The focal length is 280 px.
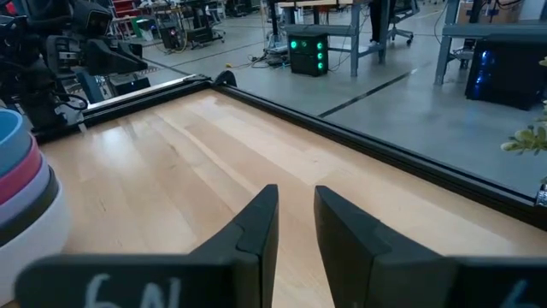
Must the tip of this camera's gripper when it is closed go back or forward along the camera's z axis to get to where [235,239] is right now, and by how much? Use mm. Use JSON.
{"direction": "back", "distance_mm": 46}

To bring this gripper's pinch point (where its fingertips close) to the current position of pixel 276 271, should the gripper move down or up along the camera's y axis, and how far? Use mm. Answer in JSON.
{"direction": "down", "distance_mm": 86}

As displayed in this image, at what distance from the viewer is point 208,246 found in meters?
0.06

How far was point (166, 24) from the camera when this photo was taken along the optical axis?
207.50 inches

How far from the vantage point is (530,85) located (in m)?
2.12

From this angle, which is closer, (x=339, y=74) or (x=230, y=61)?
(x=339, y=74)

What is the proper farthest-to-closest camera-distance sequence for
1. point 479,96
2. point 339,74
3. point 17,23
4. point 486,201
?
point 339,74
point 479,96
point 17,23
point 486,201

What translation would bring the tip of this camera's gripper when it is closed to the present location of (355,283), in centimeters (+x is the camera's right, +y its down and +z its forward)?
(1.0, 1.4, -4.1)

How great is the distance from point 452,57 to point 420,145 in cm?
153.2

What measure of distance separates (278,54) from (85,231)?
4522mm

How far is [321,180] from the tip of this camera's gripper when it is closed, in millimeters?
245

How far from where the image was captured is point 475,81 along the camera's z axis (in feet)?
7.96

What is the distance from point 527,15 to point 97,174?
146.02 inches

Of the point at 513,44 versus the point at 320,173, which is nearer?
the point at 320,173

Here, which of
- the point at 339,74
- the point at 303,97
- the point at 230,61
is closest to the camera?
the point at 303,97

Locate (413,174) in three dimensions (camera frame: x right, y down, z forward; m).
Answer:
(0.171, 0.025, 0.333)

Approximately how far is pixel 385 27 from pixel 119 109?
3.71 metres

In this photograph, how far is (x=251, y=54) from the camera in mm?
4950

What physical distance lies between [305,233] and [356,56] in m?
3.54

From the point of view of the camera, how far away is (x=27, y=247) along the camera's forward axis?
0.22 m

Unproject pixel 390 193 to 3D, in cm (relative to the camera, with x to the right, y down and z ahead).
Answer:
(13.3, 4.5, 31.1)

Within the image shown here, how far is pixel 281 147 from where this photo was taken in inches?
16.96

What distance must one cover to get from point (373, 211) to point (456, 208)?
0.270ft

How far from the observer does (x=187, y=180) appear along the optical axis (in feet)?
1.27

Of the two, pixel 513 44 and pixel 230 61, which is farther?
pixel 230 61

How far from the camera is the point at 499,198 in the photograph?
0.27 meters

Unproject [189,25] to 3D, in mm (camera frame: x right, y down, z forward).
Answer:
(-1644, -2545, 5474)
